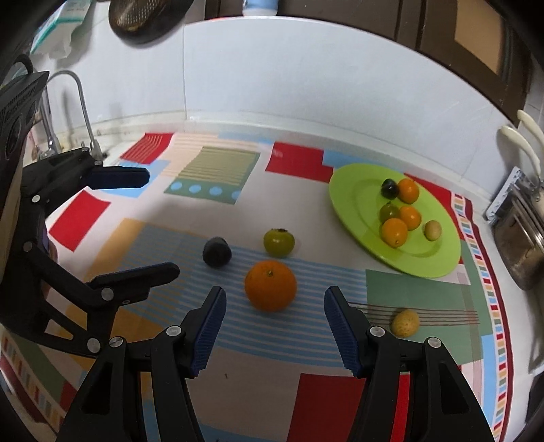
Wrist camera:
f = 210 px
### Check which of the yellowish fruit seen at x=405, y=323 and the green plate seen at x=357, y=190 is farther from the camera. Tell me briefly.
Farther: the green plate

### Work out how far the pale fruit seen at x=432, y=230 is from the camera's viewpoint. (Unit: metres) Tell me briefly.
0.223 m.

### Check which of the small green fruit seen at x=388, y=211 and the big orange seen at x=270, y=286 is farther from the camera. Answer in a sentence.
That would be the small green fruit.

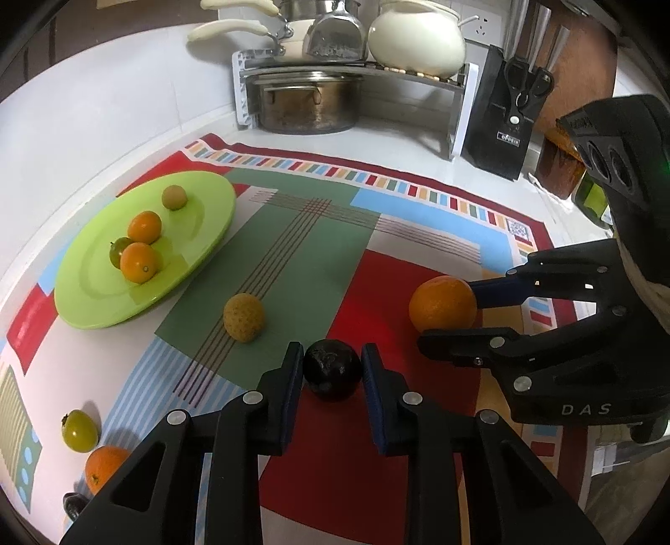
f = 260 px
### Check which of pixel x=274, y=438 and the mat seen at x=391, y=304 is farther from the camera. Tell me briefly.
Farther: the mat seen at x=391, y=304

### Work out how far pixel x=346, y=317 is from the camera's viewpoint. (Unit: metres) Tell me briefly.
0.161 m.

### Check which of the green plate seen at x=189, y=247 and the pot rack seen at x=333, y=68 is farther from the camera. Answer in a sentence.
That would be the pot rack.

